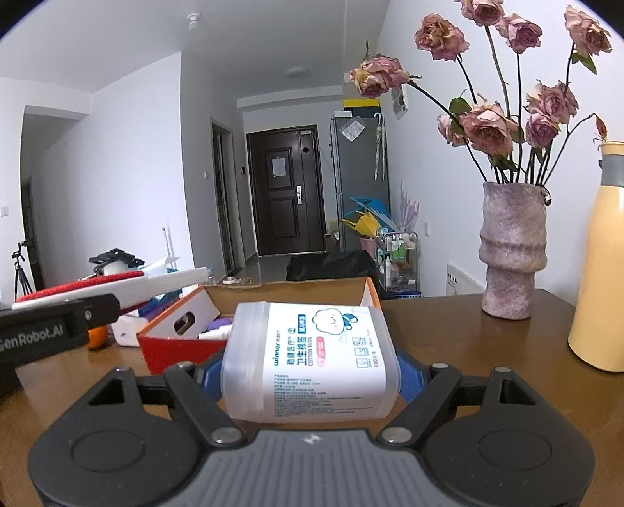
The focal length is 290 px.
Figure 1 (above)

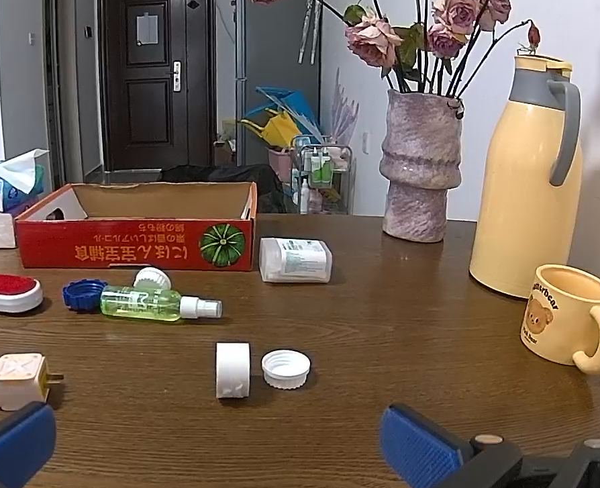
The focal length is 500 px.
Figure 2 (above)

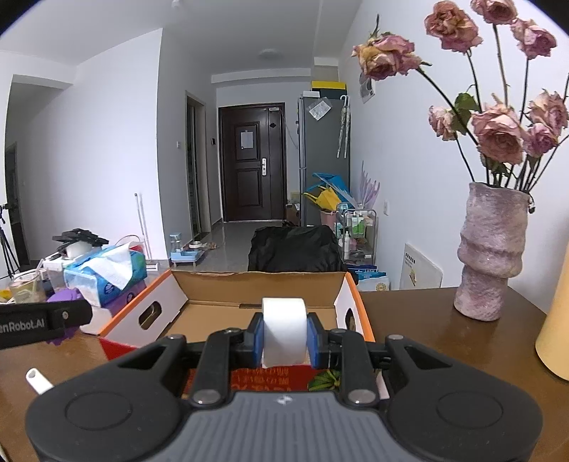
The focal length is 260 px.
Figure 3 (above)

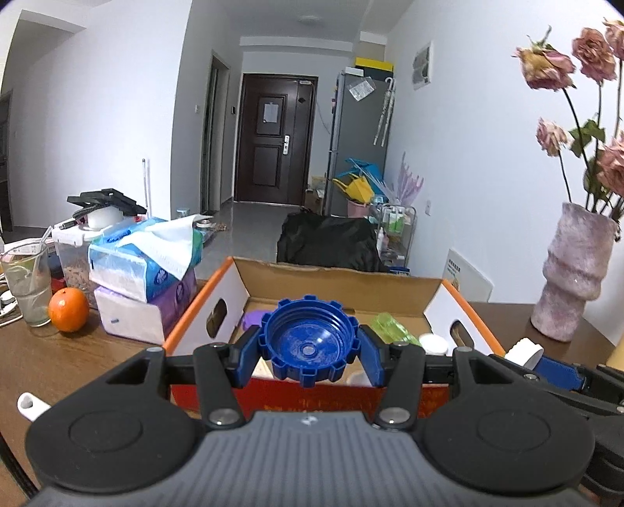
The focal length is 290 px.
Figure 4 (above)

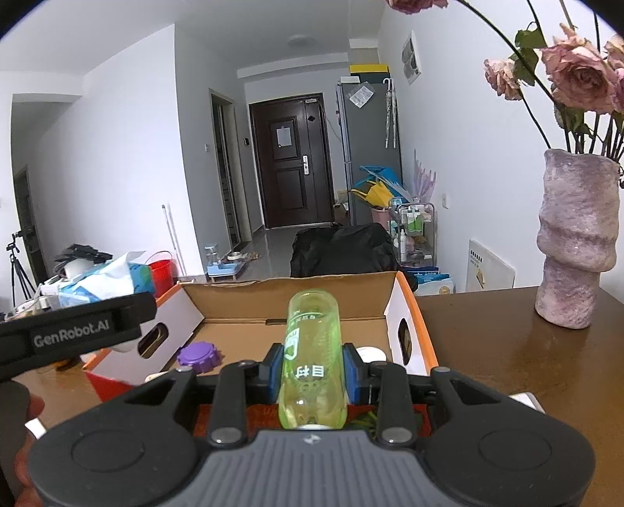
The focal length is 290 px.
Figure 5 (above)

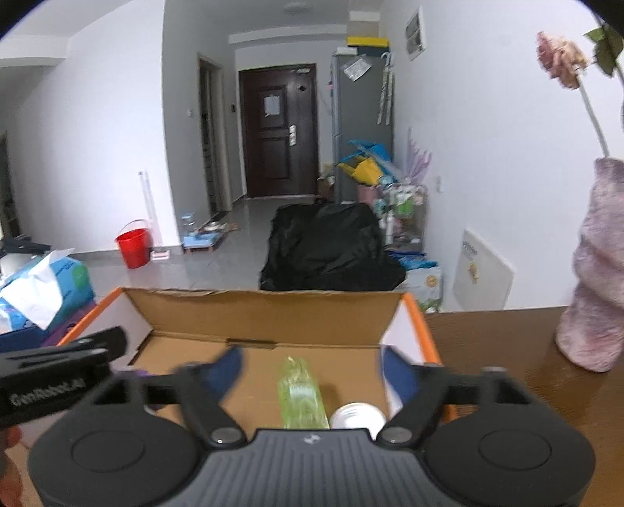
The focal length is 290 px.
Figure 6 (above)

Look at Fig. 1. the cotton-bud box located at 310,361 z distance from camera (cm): 12
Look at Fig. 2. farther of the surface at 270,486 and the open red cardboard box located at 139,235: open red cardboard box located at 139,235
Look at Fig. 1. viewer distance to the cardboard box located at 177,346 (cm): 33
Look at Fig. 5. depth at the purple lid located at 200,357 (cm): 32
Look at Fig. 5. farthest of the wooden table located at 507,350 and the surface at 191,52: surface at 191,52
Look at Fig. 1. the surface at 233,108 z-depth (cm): 379
